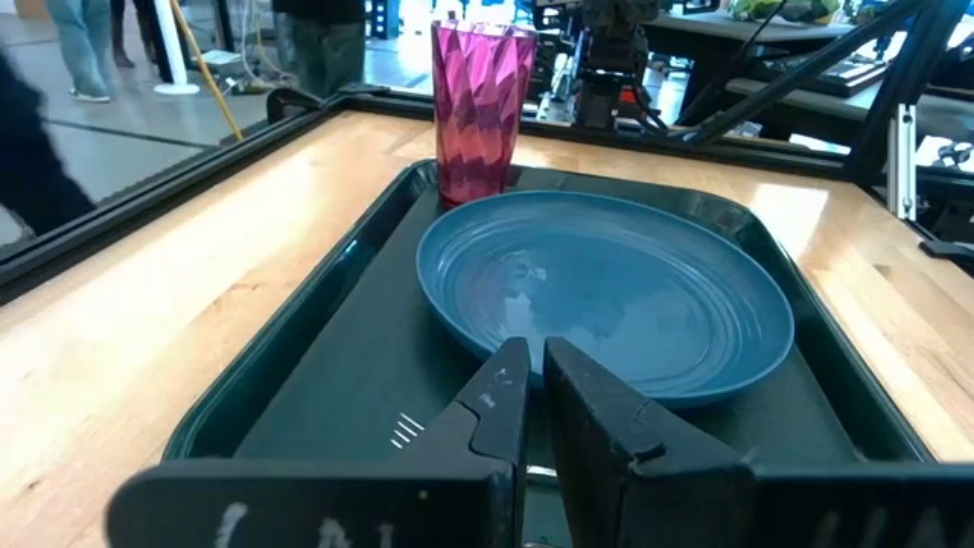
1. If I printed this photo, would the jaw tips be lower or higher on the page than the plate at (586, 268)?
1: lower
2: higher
1: lower
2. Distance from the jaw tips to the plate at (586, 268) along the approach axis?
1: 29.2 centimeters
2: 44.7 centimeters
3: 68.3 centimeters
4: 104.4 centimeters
1: 29.2 centimeters
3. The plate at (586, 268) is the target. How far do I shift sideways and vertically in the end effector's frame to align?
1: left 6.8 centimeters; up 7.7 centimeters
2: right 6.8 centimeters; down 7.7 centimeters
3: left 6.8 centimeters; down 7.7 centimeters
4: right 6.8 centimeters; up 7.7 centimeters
2: right 6.8 centimeters; down 7.7 centimeters
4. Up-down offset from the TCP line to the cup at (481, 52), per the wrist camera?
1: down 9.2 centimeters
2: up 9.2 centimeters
2: up 9.2 centimeters
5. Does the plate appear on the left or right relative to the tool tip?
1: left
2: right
2: right
